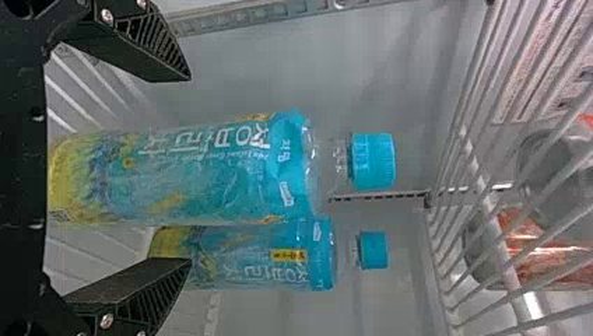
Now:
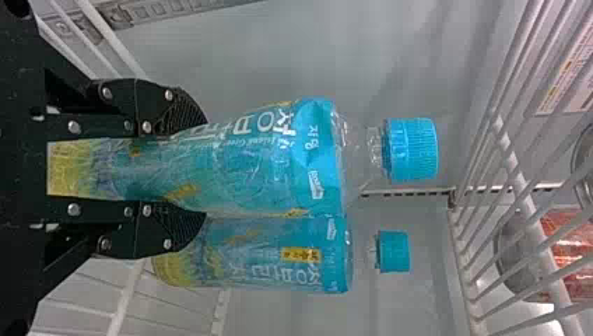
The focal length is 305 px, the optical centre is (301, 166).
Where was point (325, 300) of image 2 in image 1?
[312, 296]
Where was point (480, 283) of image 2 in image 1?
[453, 277]
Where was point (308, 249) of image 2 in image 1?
[295, 250]
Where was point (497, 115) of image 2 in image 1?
[461, 125]
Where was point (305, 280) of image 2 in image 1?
[294, 278]
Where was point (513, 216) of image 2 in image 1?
[476, 214]
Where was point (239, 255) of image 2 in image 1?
[233, 258]
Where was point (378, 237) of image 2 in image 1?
[359, 237]
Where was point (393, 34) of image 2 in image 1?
[369, 54]
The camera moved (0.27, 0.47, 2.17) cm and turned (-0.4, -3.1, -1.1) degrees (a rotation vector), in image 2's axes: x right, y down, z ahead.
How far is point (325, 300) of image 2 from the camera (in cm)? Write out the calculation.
Same point in image 1: (312, 296)
Lens distortion: small
With the camera's turn undone = (312, 296) rotated by (0.4, 3.1, 1.1) degrees = (326, 294)
Parallax in y = 294 - 300 = -6 px, too small to triangulate
Depth: about 37.3 cm
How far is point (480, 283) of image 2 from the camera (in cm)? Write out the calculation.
Same point in image 1: (453, 277)
Lens distortion: small
With the camera's turn undone = (453, 277) rotated by (0.4, 3.1, 1.1) degrees = (472, 281)
Parallax in x = 472 - 480 = -8 px, too small to triangulate
Depth: about 31.7 cm
